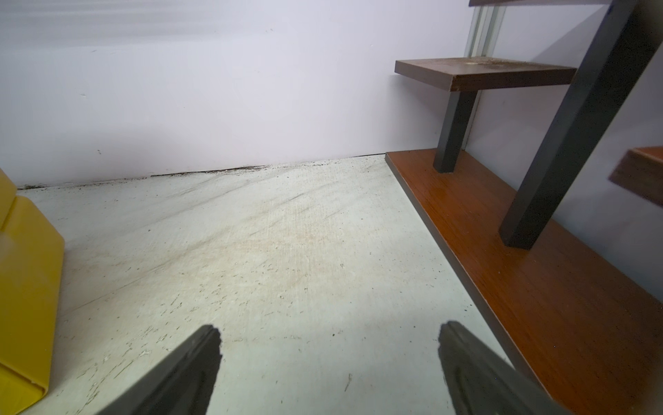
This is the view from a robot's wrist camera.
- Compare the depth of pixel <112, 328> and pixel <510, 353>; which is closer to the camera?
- Pixel <510, 353>.
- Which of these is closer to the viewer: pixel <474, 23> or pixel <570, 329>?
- Pixel <570, 329>.
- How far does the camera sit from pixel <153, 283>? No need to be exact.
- Roughly 26 centimetres.
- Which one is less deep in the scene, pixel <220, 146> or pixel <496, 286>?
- Pixel <496, 286>.
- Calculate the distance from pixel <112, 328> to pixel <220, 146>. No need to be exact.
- Roughly 29 centimetres.
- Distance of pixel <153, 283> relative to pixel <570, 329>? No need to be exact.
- Roughly 40 centimetres.
